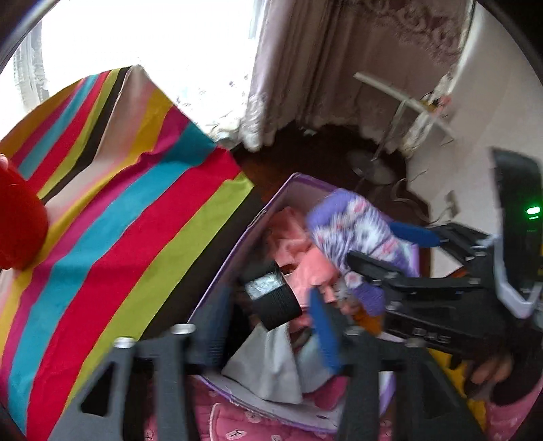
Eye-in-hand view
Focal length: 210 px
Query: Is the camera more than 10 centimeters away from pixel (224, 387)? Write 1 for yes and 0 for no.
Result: 1
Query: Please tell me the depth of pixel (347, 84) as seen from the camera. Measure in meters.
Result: Around 1.032 meters
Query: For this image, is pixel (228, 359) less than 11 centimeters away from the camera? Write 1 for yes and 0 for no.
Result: 0
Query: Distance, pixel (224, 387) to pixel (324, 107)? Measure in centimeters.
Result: Around 142.8 centimeters
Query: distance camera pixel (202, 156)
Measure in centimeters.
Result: Around 30.2 centimeters
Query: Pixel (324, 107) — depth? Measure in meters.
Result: Around 1.145 meters
